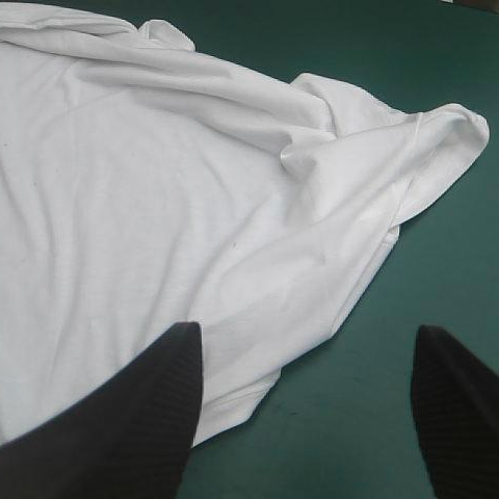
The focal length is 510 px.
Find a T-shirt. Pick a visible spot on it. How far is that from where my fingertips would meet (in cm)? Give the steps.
Where the fingertips would meet: at (307, 360), depth ≈ 12.2 cm
T-shirt: at (159, 184), depth ≈ 49.8 cm
Ahead = object depth - fingertip depth = 49.8 - 12.2 = 37.6 cm
Right of the fingertips ≈ -13.9 cm
Down from the fingertips ≈ -7.2 cm
Total distance = √(ahead² + right² + down²) = √(37.6² + (-13.9)² + (-7.2)²) = 40.7 cm
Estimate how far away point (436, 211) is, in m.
0.483
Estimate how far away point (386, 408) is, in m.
0.411
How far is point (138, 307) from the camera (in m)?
0.449
